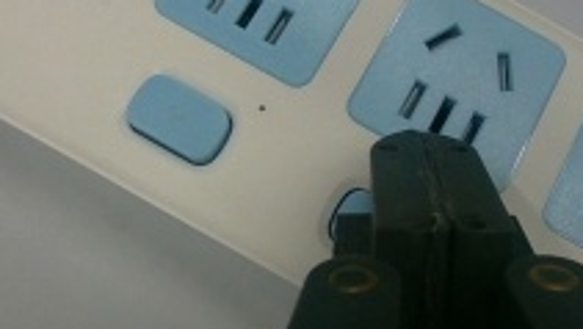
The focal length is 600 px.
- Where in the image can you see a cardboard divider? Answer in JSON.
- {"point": null}
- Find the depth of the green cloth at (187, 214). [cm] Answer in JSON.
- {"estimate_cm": null}
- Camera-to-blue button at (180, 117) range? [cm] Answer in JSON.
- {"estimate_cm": 11.2}
